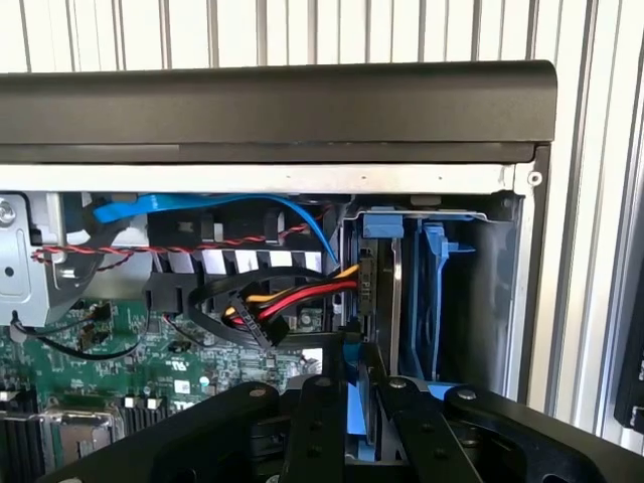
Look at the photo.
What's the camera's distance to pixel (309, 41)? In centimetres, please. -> About 31.0 cm
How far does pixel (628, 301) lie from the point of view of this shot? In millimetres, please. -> About 312 mm
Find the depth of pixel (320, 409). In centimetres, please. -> About 9.3 cm
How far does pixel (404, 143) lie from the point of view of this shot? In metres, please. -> About 0.145 m
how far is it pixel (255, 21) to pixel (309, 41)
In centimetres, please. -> About 4.7 cm
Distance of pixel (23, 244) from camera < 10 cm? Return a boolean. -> False
